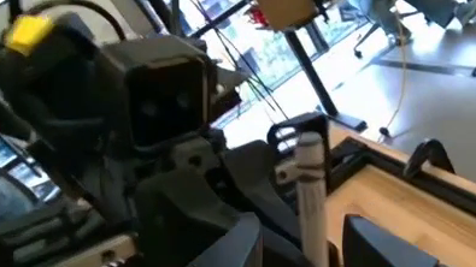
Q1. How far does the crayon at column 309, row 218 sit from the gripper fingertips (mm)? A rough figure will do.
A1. 22 mm.

